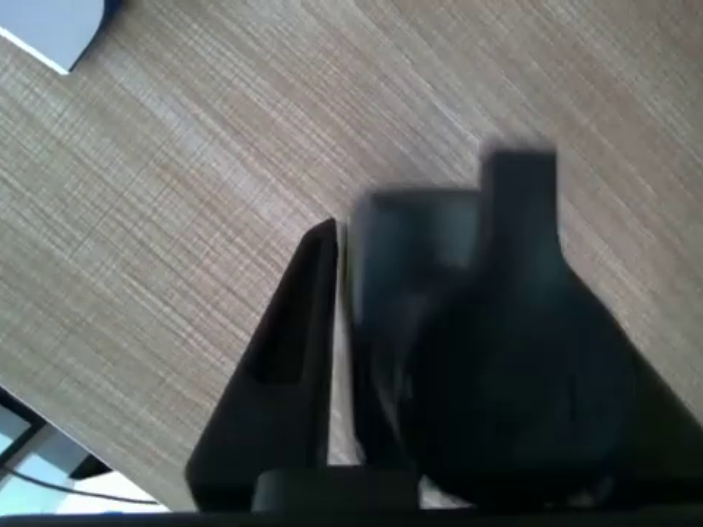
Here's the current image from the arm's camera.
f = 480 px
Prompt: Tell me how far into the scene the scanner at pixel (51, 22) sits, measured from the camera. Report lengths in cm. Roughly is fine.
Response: The scanner at pixel (51, 22) sits about 17 cm away.

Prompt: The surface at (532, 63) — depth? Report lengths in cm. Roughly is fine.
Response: 19 cm or so.

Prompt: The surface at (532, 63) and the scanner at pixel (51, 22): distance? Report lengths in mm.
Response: Close to 177 mm.

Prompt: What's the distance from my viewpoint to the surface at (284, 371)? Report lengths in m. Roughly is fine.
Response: Looks like 0.08 m.

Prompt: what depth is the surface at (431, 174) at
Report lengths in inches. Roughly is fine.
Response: I'd estimate 8 in.

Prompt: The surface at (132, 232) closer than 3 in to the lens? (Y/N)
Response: N

